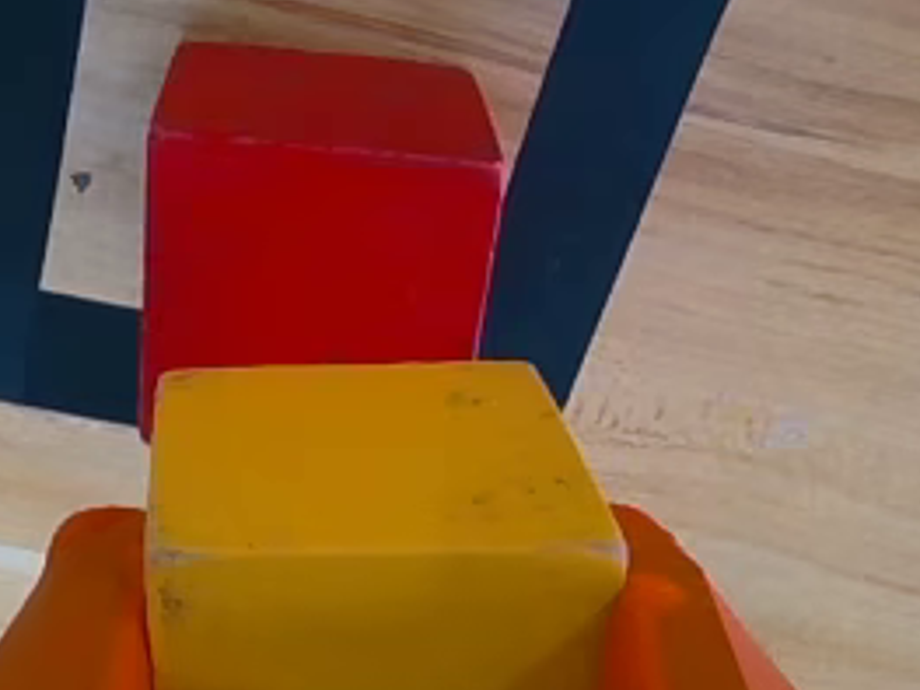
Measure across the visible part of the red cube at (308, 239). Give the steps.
Actual span ≈ 3.9 cm
Opposite edges: (143, 235), (497, 245)
Apparent span = √((497 - 143)² + (245 - 235)²) = 354 px
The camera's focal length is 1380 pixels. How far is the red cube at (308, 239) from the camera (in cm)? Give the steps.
Depth = focal length · actual span / apparent span = 1380 · 3.9 / 354 = 15.2 cm
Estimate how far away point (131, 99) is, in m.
0.188
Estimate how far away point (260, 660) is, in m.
0.124
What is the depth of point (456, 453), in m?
0.131
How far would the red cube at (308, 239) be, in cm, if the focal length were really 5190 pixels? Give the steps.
Depth = focal length · actual span / apparent span = 5190 · 3.9 / 354 = 57.2 cm
